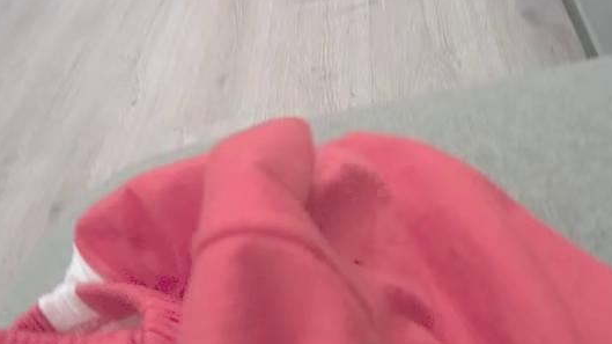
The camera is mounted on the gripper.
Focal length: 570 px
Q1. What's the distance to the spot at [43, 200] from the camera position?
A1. About 88 centimeters

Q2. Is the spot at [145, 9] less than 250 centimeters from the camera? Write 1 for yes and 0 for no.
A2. 1

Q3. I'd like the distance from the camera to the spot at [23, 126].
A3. About 105 centimeters

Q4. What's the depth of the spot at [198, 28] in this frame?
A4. About 113 centimeters

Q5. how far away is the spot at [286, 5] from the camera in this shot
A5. About 111 centimeters

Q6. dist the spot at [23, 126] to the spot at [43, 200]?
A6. About 25 centimeters

